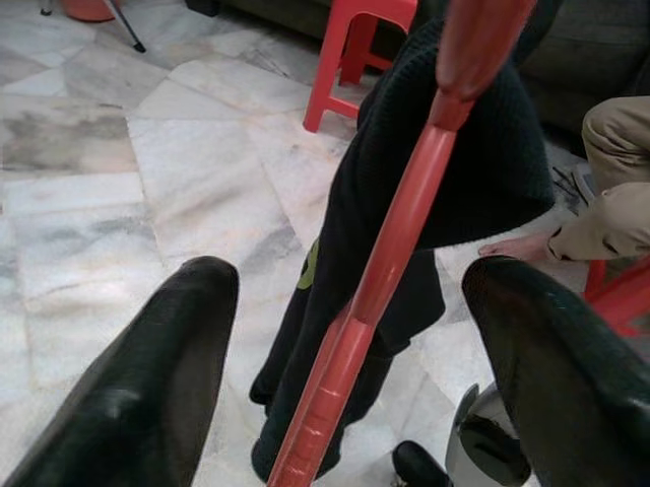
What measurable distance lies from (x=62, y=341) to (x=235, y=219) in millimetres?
422

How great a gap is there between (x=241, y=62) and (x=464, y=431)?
1285 mm

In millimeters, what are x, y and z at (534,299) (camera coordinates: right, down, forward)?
(37, 10, 73)

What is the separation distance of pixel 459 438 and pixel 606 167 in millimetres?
690

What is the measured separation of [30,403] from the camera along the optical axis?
686 mm

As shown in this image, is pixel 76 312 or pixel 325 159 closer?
pixel 76 312

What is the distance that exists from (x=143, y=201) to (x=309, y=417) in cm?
96.3

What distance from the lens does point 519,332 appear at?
0.247 ft

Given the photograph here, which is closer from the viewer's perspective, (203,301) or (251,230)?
(203,301)

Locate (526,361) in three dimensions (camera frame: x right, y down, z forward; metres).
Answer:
(0.035, 0.021, 0.073)

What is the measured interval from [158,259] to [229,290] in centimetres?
86.1

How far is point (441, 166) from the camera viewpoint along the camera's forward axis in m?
0.088

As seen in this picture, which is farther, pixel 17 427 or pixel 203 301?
pixel 17 427

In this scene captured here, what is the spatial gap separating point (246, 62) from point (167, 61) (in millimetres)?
246

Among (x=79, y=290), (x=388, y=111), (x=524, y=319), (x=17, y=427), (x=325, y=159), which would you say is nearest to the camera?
(x=524, y=319)

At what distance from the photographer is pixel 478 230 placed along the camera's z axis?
11.0cm

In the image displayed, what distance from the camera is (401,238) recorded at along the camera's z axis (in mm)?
96

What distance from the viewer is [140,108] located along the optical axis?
1.136m

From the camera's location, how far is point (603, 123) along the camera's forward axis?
0.833 m

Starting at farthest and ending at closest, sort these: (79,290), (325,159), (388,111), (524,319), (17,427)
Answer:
(325,159) > (79,290) > (17,427) > (388,111) > (524,319)

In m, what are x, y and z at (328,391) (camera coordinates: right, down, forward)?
(0.000, 0.038, 0.106)

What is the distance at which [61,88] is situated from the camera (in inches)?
44.51

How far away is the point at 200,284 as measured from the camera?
8.0 cm
